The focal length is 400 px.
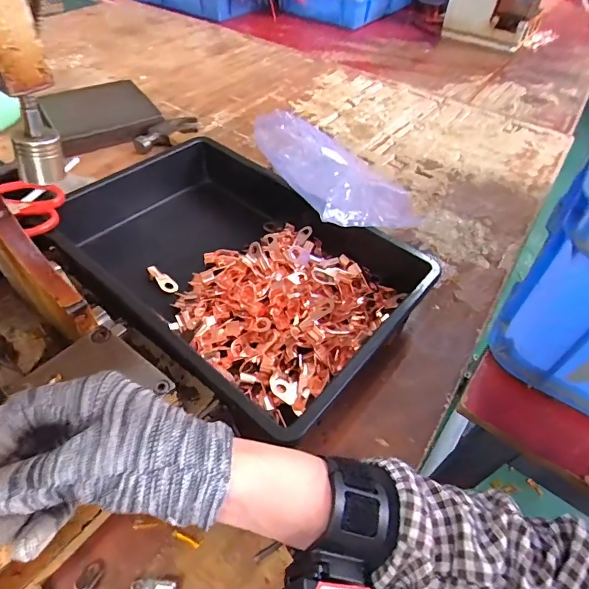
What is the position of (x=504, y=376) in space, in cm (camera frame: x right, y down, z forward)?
(20.8, 8.1, 40.2)

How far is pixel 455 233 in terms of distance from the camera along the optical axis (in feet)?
1.776

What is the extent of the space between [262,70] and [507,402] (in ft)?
2.704

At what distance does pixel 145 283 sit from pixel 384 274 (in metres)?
0.271

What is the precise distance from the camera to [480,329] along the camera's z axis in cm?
42.8

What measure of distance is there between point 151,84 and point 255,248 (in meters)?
0.536

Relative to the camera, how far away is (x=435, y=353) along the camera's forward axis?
416mm

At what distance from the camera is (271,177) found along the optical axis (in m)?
0.502

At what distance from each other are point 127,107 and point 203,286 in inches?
15.95

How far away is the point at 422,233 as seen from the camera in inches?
20.87

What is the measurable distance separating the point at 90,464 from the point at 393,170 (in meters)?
0.587

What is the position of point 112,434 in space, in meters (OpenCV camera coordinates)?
(-0.086, 0.067, 0.192)

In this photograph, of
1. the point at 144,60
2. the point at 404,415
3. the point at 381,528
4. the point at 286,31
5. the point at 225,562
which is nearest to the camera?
the point at 381,528

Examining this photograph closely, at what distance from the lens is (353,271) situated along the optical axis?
1.471 ft

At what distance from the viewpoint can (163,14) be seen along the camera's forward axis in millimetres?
1084

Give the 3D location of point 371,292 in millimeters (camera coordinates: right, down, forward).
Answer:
(81, -2, 425)

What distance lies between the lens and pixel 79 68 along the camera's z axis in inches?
32.79

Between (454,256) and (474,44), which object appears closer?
(454,256)

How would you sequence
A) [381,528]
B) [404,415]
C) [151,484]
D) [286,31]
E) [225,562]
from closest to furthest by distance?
[151,484] < [381,528] < [225,562] < [404,415] < [286,31]

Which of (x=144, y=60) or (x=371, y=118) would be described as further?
(x=144, y=60)

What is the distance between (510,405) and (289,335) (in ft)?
0.700

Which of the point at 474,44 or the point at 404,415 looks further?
the point at 474,44

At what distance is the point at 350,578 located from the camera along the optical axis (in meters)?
0.213
